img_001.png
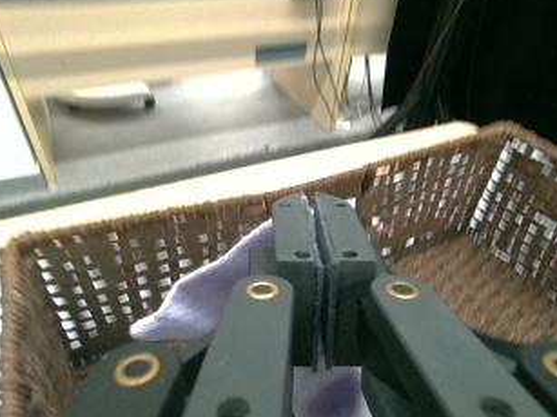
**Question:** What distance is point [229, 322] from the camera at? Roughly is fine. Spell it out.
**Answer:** six centimetres

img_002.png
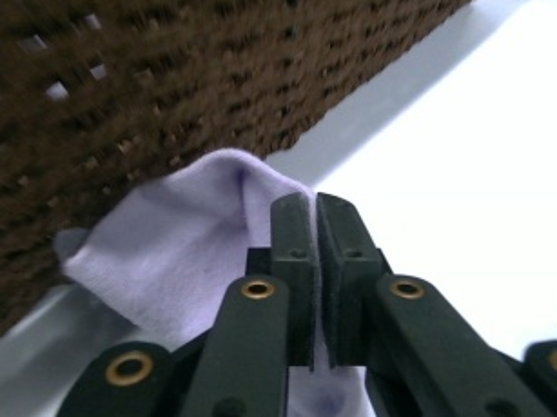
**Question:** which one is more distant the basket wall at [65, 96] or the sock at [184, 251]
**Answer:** the sock

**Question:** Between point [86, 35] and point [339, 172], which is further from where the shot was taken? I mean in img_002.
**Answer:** point [339, 172]

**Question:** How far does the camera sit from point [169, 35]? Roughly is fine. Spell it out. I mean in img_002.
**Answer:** ten centimetres

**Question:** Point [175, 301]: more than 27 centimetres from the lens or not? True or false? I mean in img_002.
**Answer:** false

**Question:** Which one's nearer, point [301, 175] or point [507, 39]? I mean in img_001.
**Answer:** point [301, 175]

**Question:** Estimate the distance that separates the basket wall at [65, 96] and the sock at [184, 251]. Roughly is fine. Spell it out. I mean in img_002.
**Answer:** five centimetres

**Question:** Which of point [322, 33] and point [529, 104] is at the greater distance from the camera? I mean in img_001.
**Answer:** point [322, 33]

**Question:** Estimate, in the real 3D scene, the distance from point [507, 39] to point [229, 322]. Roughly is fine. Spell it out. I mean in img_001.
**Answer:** one hundred fifty-nine centimetres

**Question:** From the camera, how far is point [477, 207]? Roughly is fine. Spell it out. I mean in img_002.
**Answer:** eighteen centimetres

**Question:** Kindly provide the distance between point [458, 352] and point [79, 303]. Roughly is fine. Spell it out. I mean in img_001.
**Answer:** twenty-four centimetres

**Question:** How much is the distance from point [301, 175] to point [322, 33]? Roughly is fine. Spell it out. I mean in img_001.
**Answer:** one hundred twenty-one centimetres

